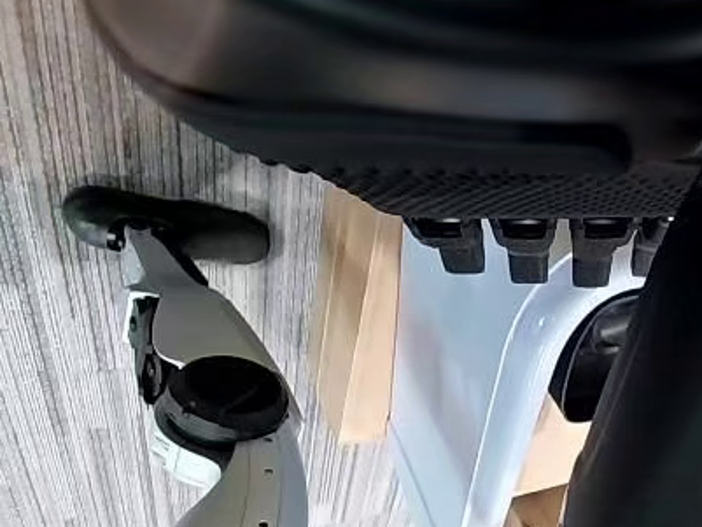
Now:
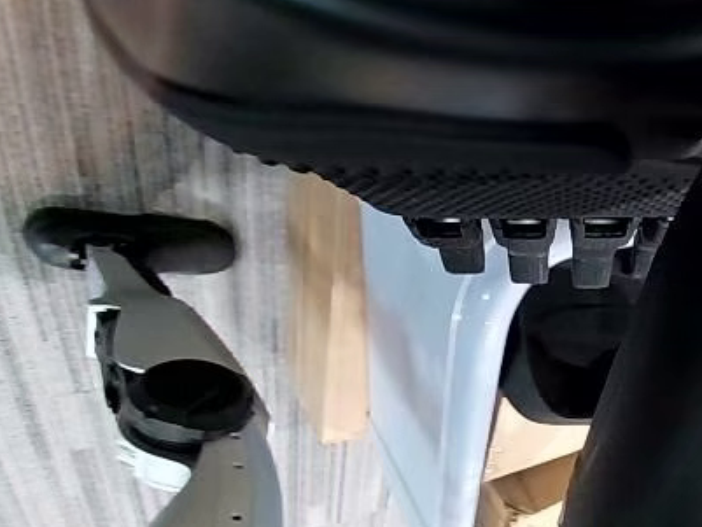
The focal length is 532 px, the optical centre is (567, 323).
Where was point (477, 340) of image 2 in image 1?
[526, 364]
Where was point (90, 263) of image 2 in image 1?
[127, 246]
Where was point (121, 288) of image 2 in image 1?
[159, 274]
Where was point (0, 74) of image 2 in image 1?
[58, 49]
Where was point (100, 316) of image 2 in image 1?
[139, 302]
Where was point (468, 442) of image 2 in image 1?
[501, 465]
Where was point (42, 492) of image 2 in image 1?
[54, 468]
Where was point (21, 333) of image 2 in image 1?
[51, 308]
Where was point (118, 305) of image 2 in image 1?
[157, 293]
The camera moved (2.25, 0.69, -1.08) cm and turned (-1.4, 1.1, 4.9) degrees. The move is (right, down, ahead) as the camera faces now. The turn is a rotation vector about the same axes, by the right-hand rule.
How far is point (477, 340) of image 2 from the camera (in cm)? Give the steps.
Same point in image 1: (526, 364)
Lens distortion: small
Without the rotation = (526, 364) rotated by (1.4, -1.1, -4.9) degrees = (519, 355)
Disparity in x = 519 − 477 = 42 px
Pixels from centre = 519 − 567 = -48 px
Depth = (focal length × move right − pixels from centre × move ahead) ÷ disparity = (532 × 2.25 − (-48) × (-1.08)) ÷ 42 = (1197 − 51.84) ÷ 42 = 1145.16 ÷ 42 = 27.3 cm
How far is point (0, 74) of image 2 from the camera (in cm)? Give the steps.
Same point in image 1: (58, 49)
Lens distortion: too large to triangulate
Depth by eye ≈ 43.7 cm
